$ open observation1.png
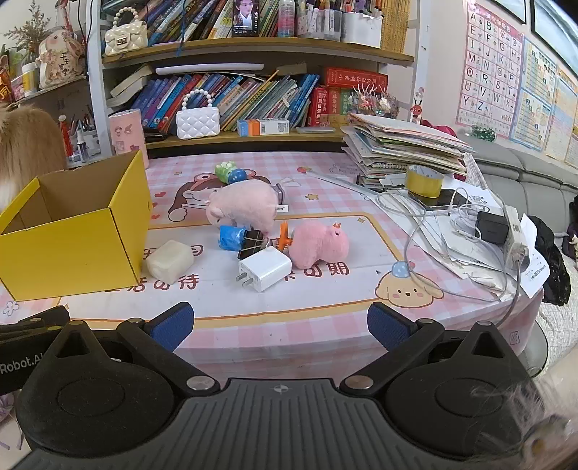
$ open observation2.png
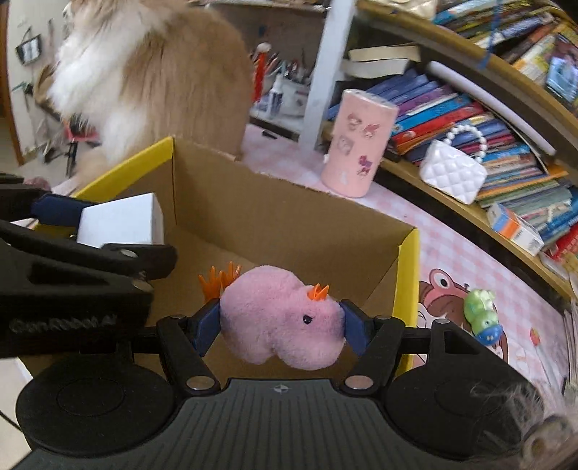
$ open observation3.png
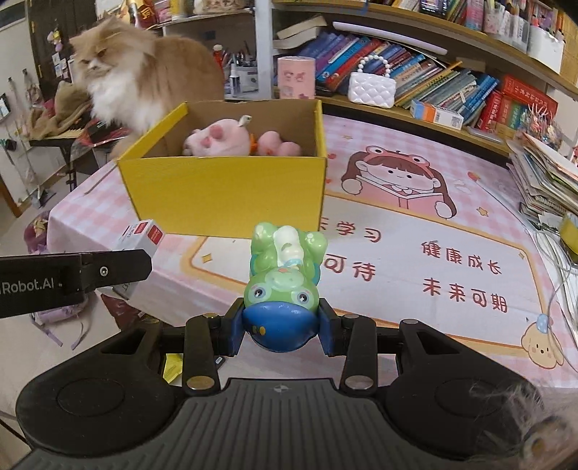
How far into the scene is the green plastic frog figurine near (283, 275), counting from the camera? ~5.1 inches.
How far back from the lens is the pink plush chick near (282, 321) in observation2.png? ~4.7 inches.
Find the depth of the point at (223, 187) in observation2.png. ~10.0 inches.
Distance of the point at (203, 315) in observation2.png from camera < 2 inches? No.
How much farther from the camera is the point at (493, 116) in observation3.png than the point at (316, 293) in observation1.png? 8.3 inches.
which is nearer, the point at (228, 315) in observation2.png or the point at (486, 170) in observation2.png The point at (228, 315) in observation2.png.
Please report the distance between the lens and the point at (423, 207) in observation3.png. ~15.5 inches.
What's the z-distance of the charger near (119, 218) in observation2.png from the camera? ~5.4 inches.
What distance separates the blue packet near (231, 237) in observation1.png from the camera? ~15.0 inches.
